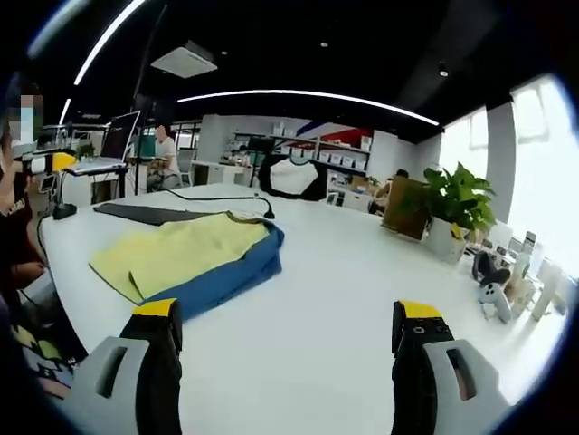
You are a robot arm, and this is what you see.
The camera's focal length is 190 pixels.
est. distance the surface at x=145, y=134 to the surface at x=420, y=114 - 4.7 m
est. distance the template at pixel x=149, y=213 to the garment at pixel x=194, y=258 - 0.3 m
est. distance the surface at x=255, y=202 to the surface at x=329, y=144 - 4.7 m
